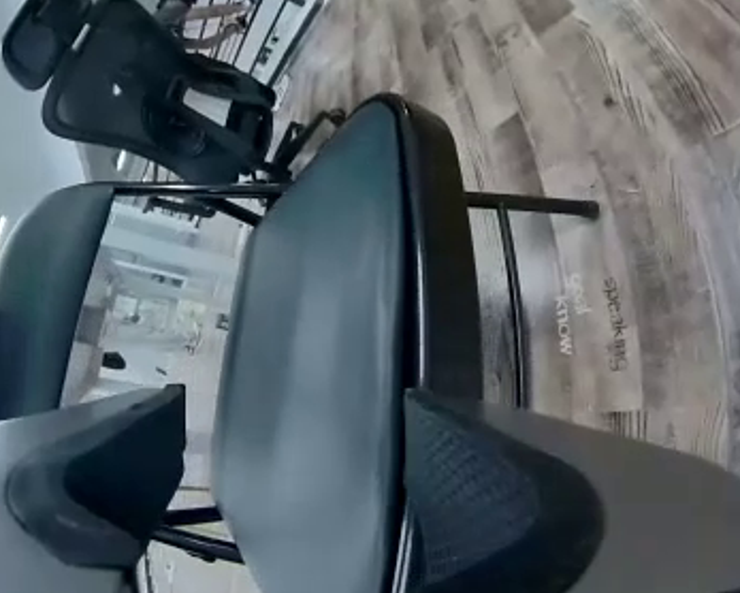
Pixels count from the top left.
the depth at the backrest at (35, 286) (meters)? 0.311m.
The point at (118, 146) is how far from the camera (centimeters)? 67.3cm from the camera.
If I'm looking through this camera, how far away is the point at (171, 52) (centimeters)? Around 70.7cm.
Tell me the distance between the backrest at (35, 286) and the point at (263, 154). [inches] Straight line: 33.7in.
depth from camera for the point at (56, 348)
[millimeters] 313mm, roughly.
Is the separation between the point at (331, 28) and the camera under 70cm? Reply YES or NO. NO
